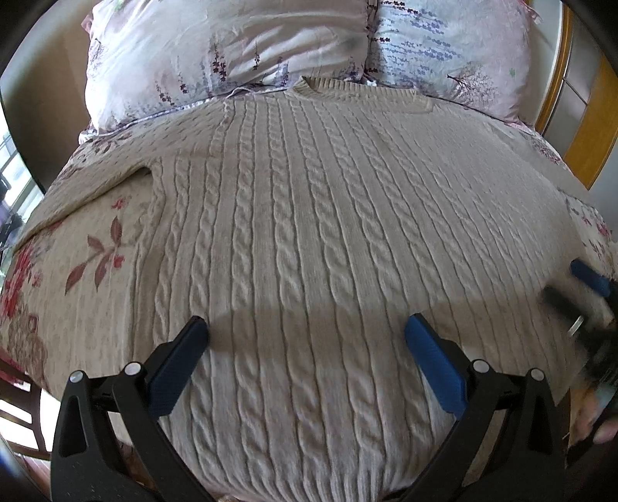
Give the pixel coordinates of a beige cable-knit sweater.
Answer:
(309, 232)

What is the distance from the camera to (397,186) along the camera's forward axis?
16.8 cm

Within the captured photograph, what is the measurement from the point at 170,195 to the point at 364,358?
0.570 ft

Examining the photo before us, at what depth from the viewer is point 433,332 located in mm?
87

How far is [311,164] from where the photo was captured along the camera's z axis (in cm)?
18.0

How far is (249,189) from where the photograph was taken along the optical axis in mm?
161

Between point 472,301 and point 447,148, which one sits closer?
point 472,301

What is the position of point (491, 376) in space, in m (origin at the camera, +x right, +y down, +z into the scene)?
(0.062, 0.042, 0.054)

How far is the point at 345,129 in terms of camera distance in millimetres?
216

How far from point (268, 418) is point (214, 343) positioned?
44 mm

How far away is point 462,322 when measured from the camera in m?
0.11

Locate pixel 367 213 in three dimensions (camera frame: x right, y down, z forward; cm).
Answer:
(3.9, -2.5, 14.9)

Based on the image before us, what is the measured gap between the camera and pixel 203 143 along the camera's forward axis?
20.2cm

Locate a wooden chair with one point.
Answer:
[19,406]

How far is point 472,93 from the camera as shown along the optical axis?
0.30 meters

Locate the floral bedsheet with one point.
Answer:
(70, 270)

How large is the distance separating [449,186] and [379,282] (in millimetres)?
122

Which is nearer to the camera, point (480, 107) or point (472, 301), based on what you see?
point (472, 301)

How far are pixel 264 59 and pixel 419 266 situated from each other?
33.2 centimetres

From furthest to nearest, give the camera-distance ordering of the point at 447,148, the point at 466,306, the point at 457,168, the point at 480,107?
the point at 480,107 → the point at 447,148 → the point at 457,168 → the point at 466,306
